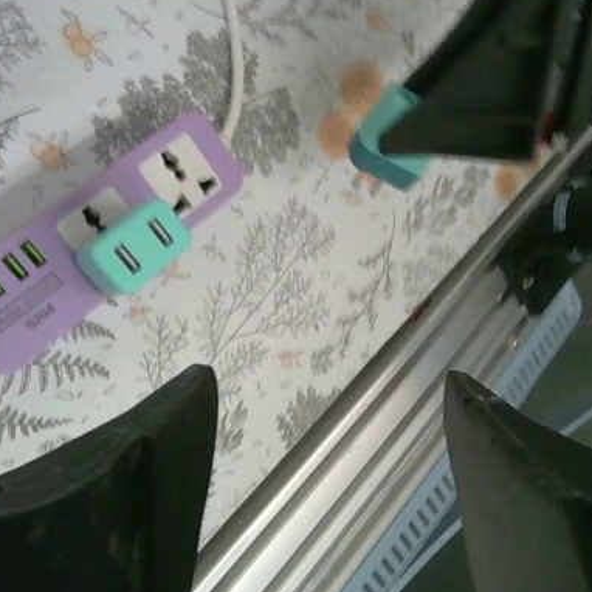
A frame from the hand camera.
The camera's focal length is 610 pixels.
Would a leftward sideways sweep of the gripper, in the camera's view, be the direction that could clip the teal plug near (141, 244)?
Yes.
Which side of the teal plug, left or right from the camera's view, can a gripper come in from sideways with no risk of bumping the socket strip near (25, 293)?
Right.
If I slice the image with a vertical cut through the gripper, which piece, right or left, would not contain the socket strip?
Right.
